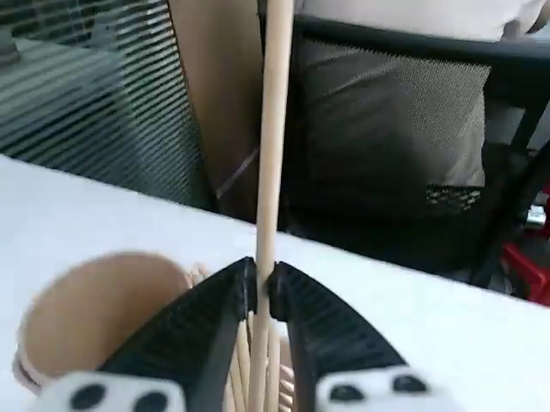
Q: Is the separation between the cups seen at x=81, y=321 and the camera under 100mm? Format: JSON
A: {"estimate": false}
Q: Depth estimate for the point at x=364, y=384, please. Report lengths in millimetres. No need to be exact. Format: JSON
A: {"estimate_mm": 79}
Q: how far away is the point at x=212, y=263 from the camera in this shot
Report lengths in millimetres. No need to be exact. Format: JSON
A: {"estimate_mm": 437}
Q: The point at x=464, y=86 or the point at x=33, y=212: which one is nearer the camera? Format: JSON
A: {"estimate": "point at x=33, y=212"}
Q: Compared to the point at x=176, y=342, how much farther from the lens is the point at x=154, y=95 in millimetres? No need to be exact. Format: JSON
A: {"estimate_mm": 914}
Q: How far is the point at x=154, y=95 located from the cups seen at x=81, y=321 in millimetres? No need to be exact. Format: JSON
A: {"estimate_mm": 900}
